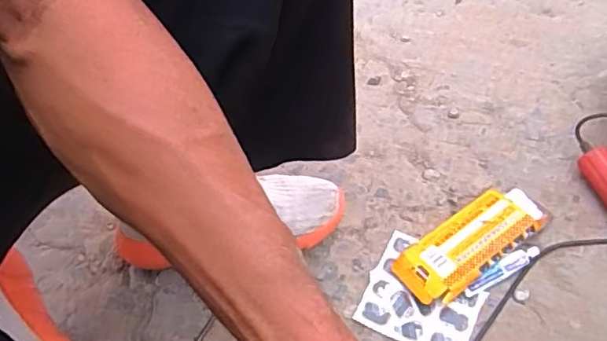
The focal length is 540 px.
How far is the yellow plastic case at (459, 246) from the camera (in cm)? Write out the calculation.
Endpoints: (409, 291), (528, 196)
Physical size ≈ 17.8 cm
Size in pixels = sqrt((528 - 409)^2 + (291 - 196)^2) = 152 px
Depth = focal length * physical size / size in pixels = 540 * 17.8 / 152 = 63.2 cm
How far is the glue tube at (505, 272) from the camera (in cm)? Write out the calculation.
Endpoints: (464, 295), (537, 246)
Physical size ≈ 10.1 cm
Size in pixels = sqrt((537 - 464)^2 + (295 - 246)^2) = 88 px
Depth = focal length * physical size / size in pixels = 540 * 10.1 / 88 = 62.0 cm
